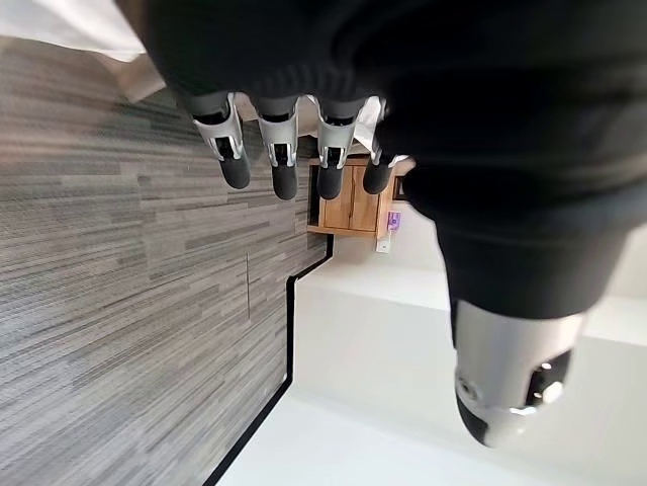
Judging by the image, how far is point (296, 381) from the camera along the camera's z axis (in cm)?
178.3

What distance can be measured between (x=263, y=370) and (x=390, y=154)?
152.7 cm

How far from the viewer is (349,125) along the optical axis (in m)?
0.139

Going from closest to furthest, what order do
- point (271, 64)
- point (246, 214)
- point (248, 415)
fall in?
point (271, 64) → point (246, 214) → point (248, 415)

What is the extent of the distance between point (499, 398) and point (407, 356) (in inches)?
58.71

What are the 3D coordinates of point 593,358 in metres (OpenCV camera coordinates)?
(1.044, 0.391, 1.253)

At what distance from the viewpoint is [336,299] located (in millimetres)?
1589

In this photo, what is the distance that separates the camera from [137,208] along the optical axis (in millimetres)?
780

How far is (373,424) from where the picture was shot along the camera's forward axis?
1.582 m

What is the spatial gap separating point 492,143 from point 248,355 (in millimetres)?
1396

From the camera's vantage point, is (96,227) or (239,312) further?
(239,312)

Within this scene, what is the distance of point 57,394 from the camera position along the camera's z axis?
2.214ft

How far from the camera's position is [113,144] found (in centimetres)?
70.0

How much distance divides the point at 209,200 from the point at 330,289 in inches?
31.12

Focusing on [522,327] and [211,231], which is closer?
[522,327]

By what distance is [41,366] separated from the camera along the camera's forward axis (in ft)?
2.106

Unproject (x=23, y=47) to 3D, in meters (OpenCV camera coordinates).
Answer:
(-0.518, -0.361, 0.530)

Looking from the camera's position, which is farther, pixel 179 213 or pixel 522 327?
pixel 179 213

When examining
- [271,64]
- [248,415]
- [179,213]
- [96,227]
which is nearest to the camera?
[271,64]

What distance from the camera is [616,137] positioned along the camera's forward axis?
0.182ft

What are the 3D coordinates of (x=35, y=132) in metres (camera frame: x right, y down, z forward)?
(-0.527, -0.229, 0.571)

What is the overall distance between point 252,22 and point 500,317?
3.38 inches

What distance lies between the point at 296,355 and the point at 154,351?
0.953m
